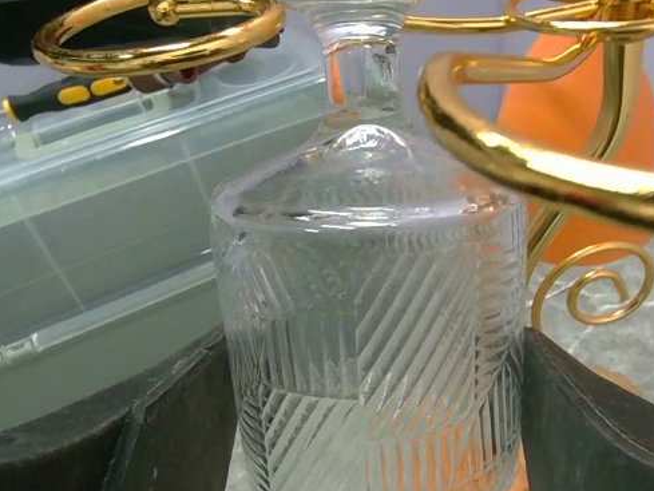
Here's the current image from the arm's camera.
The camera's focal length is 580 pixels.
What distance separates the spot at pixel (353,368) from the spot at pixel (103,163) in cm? 35.4
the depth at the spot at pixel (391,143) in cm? 10.8
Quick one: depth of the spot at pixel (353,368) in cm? 10.6
